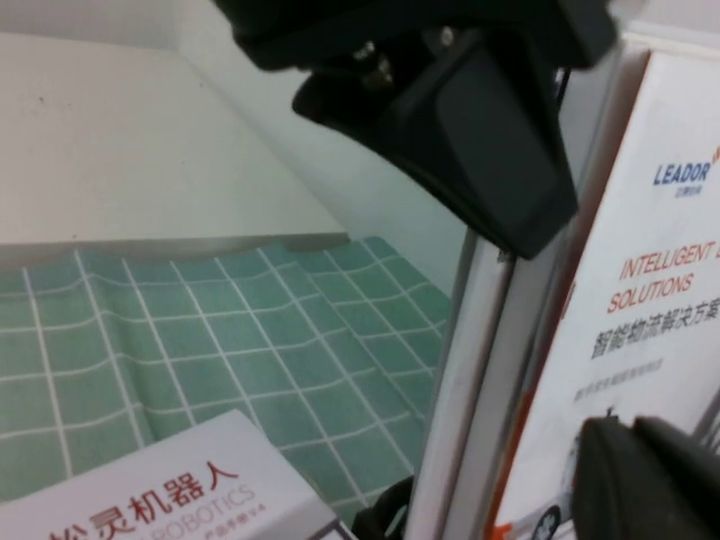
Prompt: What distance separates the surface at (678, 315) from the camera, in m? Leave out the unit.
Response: 0.258

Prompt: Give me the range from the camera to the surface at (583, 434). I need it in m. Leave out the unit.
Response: 0.112

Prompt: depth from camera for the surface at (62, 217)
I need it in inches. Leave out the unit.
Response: 24.2

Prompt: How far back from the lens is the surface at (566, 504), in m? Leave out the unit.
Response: 0.274

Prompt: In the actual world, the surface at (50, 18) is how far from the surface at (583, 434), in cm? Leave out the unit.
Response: 118.9

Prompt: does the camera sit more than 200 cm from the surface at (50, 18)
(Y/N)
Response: N

